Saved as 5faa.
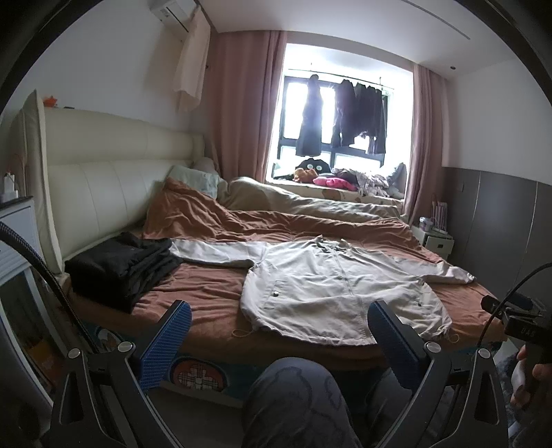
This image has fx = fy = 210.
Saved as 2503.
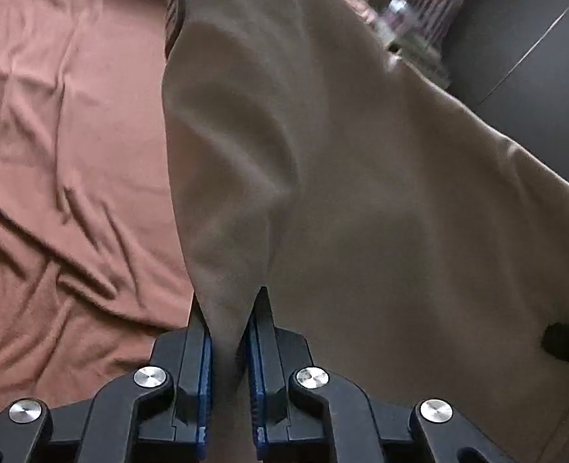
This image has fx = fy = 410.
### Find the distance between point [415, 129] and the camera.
Somewhere near 18cm.

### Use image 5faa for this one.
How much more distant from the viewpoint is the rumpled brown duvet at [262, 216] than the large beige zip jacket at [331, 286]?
64cm, approximately.

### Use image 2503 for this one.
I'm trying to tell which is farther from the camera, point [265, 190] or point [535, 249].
point [535, 249]

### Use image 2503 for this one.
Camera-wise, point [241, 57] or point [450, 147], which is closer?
It looks like point [241, 57] is nearer.

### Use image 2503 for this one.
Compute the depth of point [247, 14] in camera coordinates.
That's 13cm.

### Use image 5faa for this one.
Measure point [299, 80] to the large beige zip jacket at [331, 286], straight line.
I get 269cm.

